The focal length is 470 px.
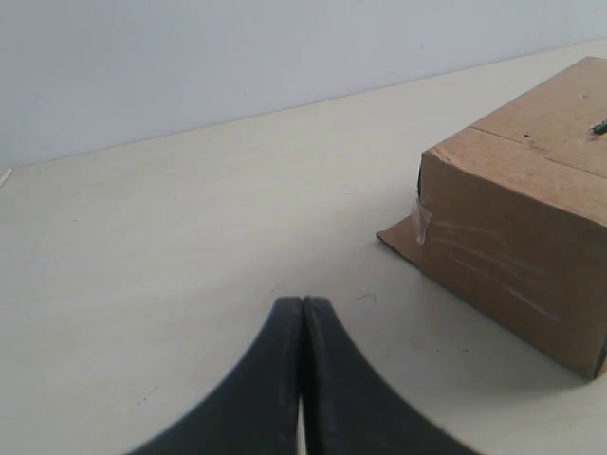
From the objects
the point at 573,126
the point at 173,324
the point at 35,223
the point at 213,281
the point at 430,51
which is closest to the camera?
the point at 573,126

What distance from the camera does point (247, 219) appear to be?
0.466m

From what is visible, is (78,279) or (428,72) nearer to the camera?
(78,279)

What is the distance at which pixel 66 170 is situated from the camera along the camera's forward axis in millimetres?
640

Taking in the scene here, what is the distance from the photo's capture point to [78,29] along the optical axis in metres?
0.574

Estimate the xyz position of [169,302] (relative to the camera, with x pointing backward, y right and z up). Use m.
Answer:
(-0.390, -0.110, -0.080)

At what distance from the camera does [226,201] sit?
1.645 ft

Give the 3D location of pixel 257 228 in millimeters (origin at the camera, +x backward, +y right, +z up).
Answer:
(-452, -43, -22)

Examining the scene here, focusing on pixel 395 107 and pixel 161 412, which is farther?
pixel 395 107

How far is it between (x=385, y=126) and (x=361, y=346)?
32.5 cm

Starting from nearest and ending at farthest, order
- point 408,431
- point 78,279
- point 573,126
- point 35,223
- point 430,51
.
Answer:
point 408,431 < point 573,126 < point 78,279 < point 35,223 < point 430,51

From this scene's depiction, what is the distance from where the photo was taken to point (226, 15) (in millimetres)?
585

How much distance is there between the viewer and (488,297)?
308 millimetres

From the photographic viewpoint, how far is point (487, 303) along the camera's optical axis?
0.312 metres

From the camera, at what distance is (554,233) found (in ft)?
0.803

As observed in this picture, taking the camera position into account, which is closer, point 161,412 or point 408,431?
point 408,431

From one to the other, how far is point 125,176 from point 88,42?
17.1cm

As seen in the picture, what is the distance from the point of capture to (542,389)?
273mm

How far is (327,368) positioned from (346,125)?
532 mm

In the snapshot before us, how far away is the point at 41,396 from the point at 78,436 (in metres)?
0.054

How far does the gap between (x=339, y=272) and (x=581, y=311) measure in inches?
6.96

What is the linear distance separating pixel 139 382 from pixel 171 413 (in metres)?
0.039

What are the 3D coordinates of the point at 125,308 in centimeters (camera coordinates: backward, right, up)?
(-39.4, -14.8, -8.6)
